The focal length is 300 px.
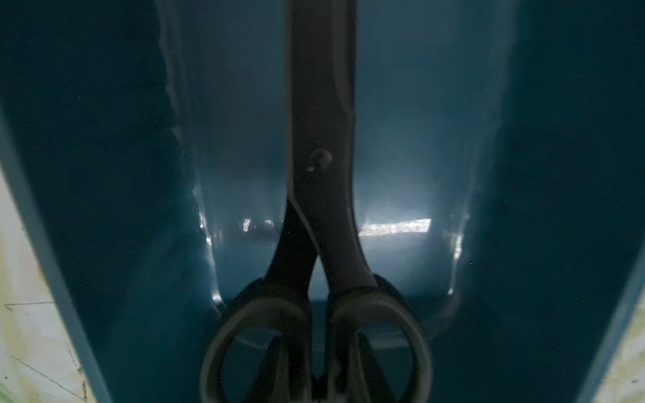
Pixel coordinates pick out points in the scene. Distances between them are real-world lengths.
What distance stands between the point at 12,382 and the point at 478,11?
1.060ft

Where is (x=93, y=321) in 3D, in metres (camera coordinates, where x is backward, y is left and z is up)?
(-0.091, 0.070, -0.034)

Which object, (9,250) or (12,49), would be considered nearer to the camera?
(12,49)

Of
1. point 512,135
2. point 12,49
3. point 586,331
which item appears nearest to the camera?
point 12,49

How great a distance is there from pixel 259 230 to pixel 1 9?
4.23 inches

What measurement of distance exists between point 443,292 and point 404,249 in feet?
0.112

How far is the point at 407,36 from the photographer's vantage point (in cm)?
11.2

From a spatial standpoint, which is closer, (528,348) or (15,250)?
(528,348)

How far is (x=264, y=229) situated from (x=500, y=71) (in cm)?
12.1

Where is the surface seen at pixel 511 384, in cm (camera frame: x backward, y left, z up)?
(-13.1, -8.0, -7.2)

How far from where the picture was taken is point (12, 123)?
0.215 feet

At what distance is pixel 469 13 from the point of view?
109 mm

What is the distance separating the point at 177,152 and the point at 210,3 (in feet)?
0.190

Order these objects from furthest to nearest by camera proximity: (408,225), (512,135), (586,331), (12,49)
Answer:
(408,225) → (512,135) → (586,331) → (12,49)

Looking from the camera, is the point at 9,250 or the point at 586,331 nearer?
the point at 586,331

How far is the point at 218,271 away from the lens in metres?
0.154

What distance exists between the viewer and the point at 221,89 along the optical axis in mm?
119

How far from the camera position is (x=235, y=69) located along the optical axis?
4.57 inches

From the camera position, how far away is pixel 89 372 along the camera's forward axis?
0.094 meters

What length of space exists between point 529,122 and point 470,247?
6.1 centimetres

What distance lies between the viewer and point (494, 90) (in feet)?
0.395

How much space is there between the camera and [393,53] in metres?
0.114

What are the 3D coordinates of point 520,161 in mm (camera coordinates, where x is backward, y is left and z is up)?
(-123, -82, 16)
